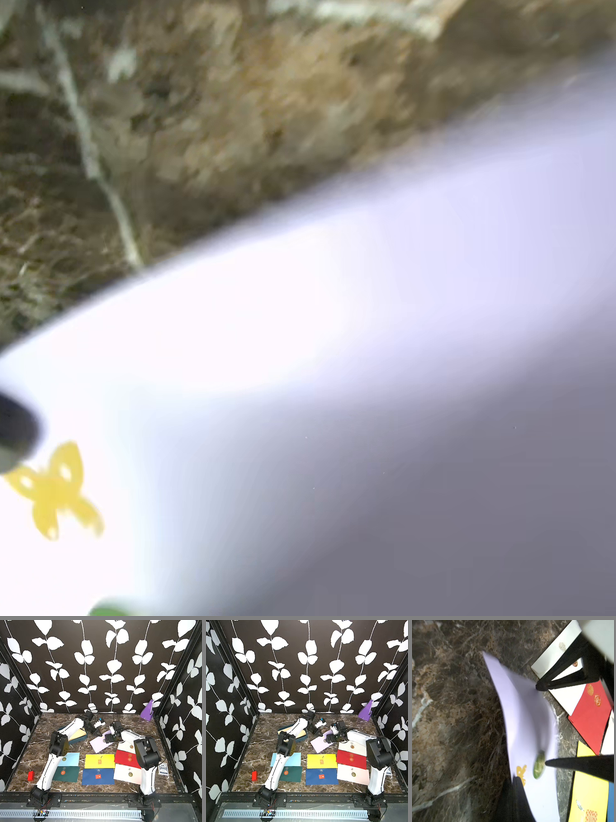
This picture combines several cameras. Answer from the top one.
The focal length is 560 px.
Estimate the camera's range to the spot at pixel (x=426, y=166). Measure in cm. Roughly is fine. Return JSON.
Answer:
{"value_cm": 12}
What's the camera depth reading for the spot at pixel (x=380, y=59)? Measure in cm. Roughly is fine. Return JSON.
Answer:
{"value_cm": 13}
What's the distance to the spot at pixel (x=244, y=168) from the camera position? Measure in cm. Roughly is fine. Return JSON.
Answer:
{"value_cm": 14}
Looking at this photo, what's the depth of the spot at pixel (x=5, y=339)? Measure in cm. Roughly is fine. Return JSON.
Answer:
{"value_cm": 17}
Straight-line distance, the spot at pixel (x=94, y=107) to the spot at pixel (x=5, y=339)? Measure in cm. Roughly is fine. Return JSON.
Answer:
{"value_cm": 6}
